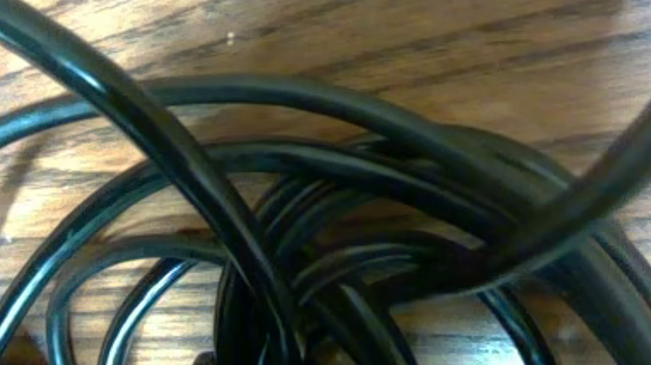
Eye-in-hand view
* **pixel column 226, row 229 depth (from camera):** 2.9in
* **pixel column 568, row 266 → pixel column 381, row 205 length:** 1.0in
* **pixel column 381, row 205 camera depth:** 3.4in
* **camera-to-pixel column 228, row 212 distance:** 2.9in
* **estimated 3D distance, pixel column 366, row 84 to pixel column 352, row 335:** 1.5in
